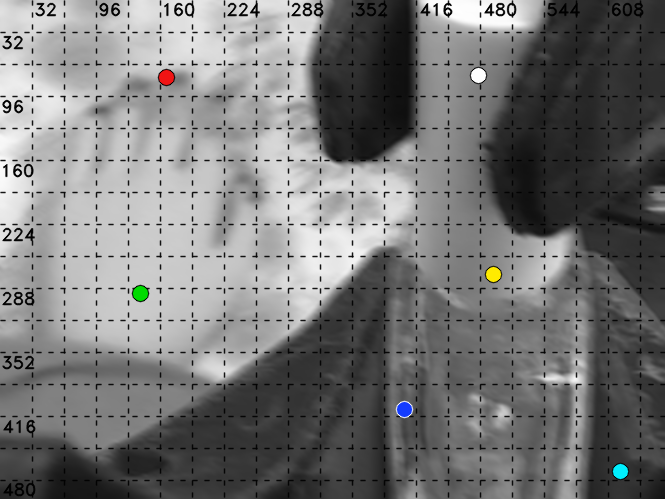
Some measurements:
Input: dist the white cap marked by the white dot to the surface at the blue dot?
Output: 3.8 cm.
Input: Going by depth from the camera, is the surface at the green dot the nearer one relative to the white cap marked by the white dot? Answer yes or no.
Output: No.
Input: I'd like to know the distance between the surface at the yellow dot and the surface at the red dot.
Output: 45.3 cm.
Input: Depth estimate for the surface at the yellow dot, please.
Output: 10.3 cm.
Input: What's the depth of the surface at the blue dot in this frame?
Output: 11.0 cm.
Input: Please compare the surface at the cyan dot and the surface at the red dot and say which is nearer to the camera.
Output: The surface at the cyan dot.
